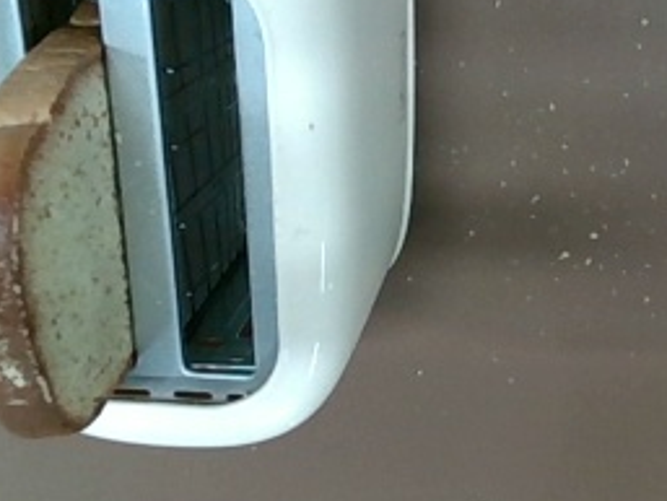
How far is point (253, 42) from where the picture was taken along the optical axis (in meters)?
0.300

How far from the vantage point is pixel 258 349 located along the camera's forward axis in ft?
1.113

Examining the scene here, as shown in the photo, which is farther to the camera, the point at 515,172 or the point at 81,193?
the point at 515,172

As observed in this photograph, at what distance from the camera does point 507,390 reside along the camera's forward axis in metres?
0.515

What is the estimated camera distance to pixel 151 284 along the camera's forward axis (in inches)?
13.43

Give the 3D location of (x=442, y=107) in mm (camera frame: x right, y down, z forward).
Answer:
(51, -67, 464)

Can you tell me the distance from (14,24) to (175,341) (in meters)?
0.114

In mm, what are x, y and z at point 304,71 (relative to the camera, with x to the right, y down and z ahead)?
(-8, -54, 302)

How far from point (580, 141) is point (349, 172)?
17.3cm

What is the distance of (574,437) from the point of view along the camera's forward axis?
20.38 inches

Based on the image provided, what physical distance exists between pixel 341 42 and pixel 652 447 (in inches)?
12.11

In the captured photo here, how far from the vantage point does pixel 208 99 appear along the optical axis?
36.2cm

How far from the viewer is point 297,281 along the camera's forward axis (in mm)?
327

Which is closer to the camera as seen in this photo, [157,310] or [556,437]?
[157,310]

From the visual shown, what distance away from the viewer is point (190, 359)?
1.168ft

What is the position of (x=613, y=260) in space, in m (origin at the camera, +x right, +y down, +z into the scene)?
(0.136, 0.005, 0.476)

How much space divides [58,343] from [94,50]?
0.289 ft

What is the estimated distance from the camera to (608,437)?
51.4 centimetres

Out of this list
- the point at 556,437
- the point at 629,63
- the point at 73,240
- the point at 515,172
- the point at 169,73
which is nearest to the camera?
the point at 73,240

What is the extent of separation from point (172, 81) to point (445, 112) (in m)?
0.171

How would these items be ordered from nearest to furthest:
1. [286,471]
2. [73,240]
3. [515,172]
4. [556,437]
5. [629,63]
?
1. [73,240]
2. [629,63]
3. [515,172]
4. [556,437]
5. [286,471]

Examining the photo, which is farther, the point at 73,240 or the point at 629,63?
the point at 629,63
